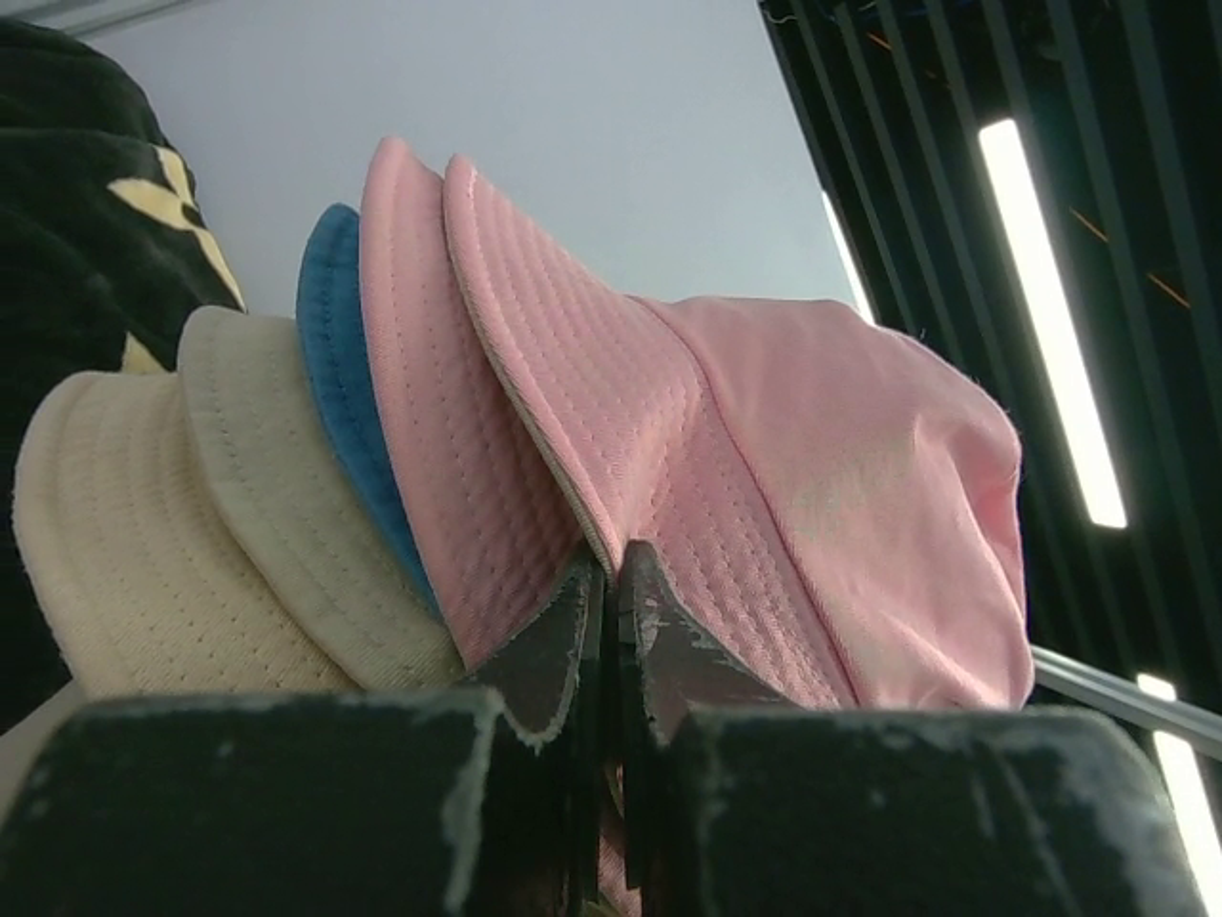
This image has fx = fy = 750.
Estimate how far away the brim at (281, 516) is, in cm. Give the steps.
True size ≈ 2.2 cm
Edges: (236, 539), (348, 483)
Size in pixels = √((348 - 236)² + (539 - 483)²) = 125 px
Depth = focal length · true size / size in pixels = 750 · 2.2 / 125 = 13.2 cm
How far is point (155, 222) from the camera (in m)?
0.508
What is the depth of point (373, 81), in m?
0.665
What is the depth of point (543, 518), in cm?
14.1
